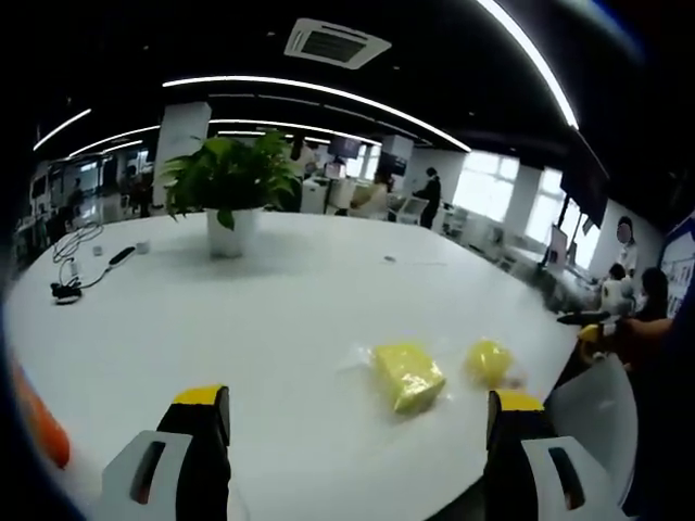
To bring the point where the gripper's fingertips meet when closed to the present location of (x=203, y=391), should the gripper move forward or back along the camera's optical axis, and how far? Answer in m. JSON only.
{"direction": "back", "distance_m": 0.046}

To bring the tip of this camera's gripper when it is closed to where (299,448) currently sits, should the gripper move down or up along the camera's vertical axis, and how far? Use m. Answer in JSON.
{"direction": "down", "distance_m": 0.120}

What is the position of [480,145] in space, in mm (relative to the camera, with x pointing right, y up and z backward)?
(2719, 3031, -3946)

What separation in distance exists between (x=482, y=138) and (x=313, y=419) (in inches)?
197.13

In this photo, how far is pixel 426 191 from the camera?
129.47 inches

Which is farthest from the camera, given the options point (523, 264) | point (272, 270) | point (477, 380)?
point (523, 264)

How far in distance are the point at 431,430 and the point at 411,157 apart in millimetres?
6790

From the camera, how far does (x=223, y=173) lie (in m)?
0.382

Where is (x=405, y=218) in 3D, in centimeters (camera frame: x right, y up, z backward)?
(66.0, 88.7, -312.4)

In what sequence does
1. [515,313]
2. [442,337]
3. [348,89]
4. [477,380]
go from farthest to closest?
[348,89] > [515,313] > [442,337] > [477,380]

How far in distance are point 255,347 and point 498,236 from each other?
4.682 metres

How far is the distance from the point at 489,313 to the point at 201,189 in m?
0.768

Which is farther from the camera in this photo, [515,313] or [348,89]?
[348,89]

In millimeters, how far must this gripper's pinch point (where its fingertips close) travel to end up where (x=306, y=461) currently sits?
144

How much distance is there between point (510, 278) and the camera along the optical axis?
0.902 m

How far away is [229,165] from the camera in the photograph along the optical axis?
380mm

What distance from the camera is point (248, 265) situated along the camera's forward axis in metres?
0.487

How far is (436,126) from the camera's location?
12.105 feet

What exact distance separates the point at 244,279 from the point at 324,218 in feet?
2.198

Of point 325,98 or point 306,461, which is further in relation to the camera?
point 325,98

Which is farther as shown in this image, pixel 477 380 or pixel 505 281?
pixel 505 281

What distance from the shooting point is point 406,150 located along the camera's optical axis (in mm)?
5313

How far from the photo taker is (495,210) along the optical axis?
3.964 meters

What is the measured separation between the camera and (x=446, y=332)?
1.393ft

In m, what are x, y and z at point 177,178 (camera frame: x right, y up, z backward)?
(-0.410, 0.232, -0.356)

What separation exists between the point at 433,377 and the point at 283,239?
1.952ft

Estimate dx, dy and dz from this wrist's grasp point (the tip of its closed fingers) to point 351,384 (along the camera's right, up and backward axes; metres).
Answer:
(-0.007, -0.083, -0.152)
